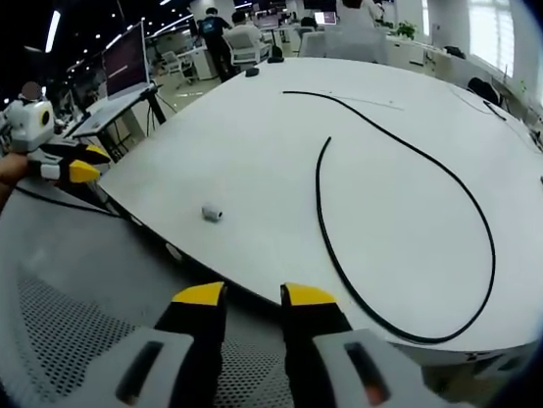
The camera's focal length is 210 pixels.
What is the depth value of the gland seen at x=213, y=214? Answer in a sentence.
The gland seen at x=213, y=214 appears at a camera distance of 31.1 cm.
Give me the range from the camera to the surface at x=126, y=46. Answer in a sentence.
The surface at x=126, y=46 is at a depth of 43.5 cm.
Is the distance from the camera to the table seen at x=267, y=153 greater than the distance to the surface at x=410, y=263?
yes
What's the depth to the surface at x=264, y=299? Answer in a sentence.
The surface at x=264, y=299 lies at roughly 23.1 cm from the camera.
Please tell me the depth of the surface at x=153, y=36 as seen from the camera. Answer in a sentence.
Along the camera's viewing axis, the surface at x=153, y=36 is 354.3 cm out.
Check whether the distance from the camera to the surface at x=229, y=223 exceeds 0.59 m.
no
